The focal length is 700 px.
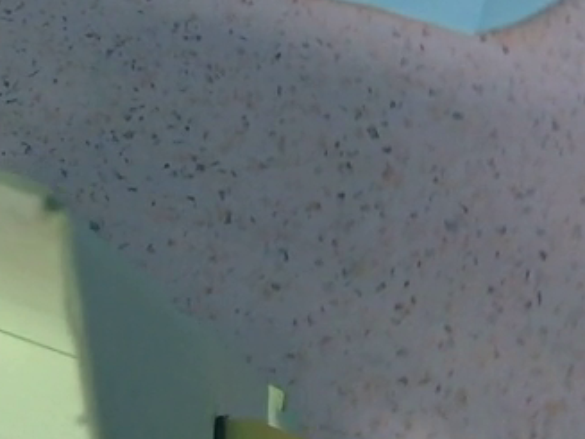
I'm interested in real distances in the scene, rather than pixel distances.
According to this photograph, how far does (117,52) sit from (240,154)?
6.4cm

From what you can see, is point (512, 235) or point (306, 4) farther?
point (306, 4)

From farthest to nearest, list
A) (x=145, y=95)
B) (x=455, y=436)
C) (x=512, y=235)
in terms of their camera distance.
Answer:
(x=145, y=95) > (x=512, y=235) > (x=455, y=436)

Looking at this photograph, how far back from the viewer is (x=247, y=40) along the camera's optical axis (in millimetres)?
254

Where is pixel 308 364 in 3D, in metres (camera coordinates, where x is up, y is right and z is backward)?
(-0.043, 0.004, -0.212)

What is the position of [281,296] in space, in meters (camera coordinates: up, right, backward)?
(-0.024, -0.004, -0.220)

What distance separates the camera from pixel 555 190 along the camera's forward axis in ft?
0.756

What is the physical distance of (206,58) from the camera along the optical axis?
0.252m

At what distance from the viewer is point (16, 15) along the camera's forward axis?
0.261m

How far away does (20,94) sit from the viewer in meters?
0.248

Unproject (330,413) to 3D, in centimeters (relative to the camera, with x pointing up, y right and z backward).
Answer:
(-5.6, 1.0, -20.7)

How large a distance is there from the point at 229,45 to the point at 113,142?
0.055 m

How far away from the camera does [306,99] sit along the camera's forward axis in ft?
0.801

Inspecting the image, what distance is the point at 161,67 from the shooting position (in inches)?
9.87

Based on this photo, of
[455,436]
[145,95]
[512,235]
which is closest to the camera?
[455,436]

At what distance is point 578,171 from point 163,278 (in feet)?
0.446

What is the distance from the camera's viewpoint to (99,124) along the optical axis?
24.3 cm

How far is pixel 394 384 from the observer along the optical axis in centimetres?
21.0

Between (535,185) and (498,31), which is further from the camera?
(498,31)

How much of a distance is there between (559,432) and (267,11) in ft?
0.550

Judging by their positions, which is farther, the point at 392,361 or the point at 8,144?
the point at 8,144

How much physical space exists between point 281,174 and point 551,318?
9.2 centimetres

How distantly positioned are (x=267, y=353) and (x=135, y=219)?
0.062 meters
